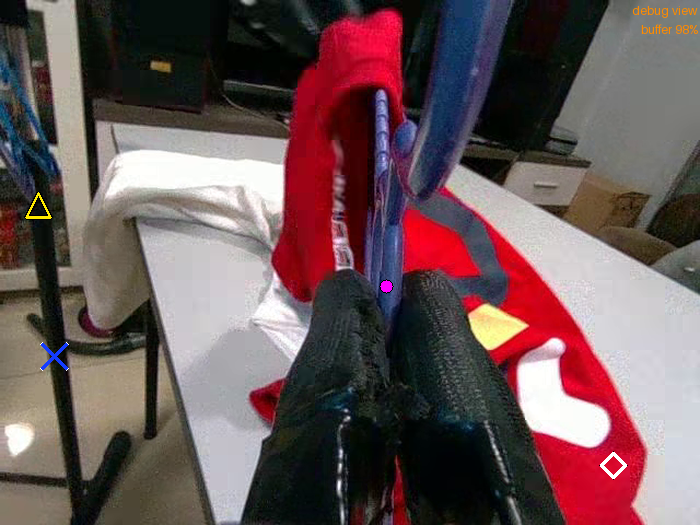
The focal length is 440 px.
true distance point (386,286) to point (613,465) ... 24.3 cm
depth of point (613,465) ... 25.0 cm
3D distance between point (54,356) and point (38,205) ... 26.9 cm
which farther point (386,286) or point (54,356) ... point (54,356)
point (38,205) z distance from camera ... 54.7 cm
